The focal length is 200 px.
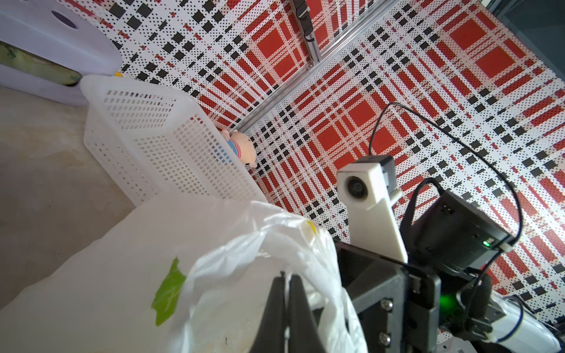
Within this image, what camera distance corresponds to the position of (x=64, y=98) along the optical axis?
32.4 centimetres

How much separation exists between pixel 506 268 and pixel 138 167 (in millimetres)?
929

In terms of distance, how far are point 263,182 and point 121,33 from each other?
1.916 ft

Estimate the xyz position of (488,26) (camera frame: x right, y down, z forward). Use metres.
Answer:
(0.622, -0.424, 0.606)

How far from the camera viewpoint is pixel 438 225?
0.628ft

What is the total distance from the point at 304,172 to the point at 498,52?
26.89 inches

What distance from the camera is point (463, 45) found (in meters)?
0.63

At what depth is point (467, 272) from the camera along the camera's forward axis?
0.608ft

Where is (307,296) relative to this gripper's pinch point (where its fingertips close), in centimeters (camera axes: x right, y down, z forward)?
(1.0, 0.0, -0.7)

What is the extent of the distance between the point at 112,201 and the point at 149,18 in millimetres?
359

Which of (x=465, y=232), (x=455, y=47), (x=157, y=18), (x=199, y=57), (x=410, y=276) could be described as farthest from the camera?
(x=455, y=47)

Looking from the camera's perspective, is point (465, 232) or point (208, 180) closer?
point (465, 232)

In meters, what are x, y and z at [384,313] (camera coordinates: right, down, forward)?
(0.063, 0.084, 0.127)

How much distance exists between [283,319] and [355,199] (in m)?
0.11

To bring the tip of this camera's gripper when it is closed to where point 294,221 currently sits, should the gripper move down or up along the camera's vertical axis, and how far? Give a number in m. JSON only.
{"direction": "up", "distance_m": 0.028}

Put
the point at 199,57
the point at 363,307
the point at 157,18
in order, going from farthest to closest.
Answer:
the point at 199,57, the point at 157,18, the point at 363,307

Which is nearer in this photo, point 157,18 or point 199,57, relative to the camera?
point 157,18

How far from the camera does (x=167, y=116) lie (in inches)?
18.79

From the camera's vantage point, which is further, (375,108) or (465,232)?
(375,108)

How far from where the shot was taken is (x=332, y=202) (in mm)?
742

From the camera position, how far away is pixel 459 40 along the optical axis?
0.63m

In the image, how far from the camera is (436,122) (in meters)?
0.64

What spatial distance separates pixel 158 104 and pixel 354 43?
2.274 ft

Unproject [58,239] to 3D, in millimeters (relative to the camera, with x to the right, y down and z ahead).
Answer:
(-280, 75, 244)

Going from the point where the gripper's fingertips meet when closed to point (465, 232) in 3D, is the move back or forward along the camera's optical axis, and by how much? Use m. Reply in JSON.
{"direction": "forward", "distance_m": 0.080}

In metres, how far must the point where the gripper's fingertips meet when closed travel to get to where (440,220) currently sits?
0.18

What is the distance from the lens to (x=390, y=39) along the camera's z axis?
0.70 m
